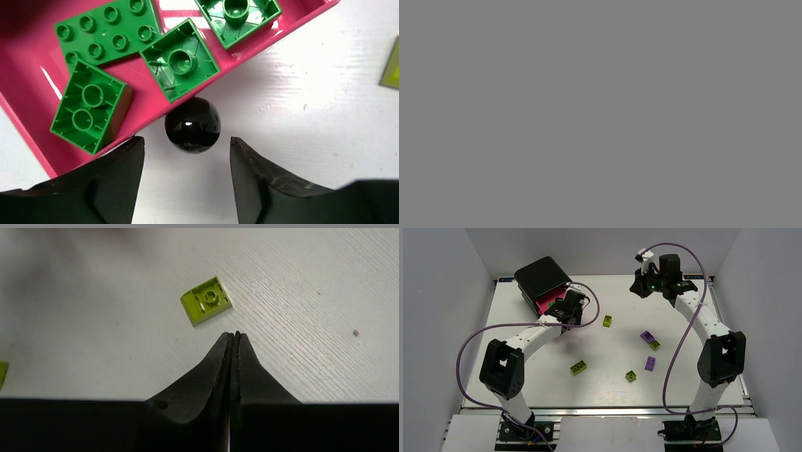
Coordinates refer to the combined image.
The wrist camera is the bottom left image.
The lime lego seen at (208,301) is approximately 4.6 cm in width.
